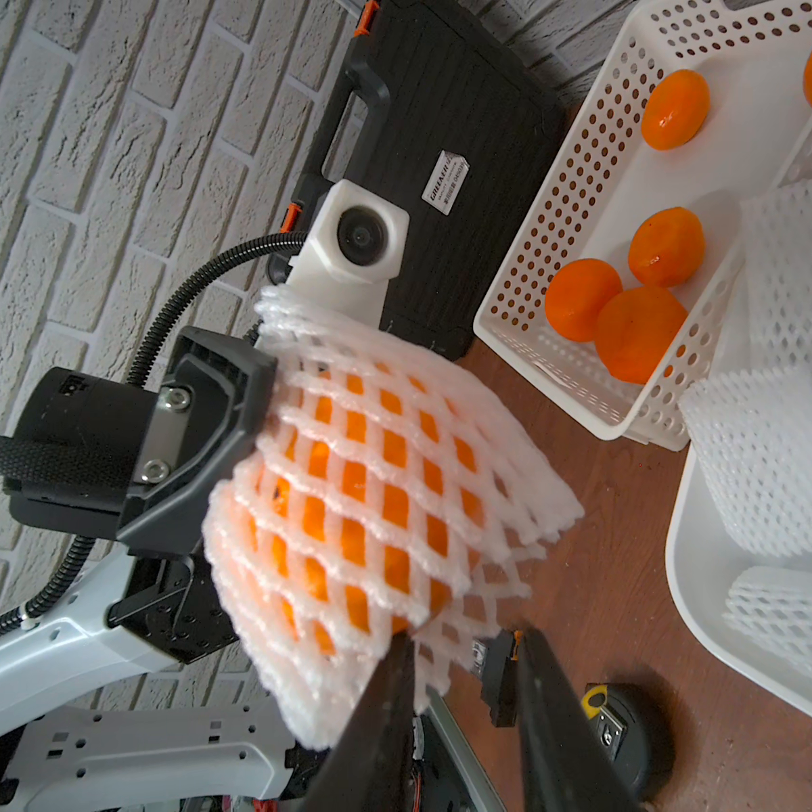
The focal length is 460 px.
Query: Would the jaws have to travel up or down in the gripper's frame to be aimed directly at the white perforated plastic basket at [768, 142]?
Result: Up.
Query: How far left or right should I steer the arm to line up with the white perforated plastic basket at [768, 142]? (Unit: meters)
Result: 0.232 m right.
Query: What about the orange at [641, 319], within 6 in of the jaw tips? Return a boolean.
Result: False
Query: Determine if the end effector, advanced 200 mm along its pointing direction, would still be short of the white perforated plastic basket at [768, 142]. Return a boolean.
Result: True
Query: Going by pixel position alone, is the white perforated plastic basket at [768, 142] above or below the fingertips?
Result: Above.
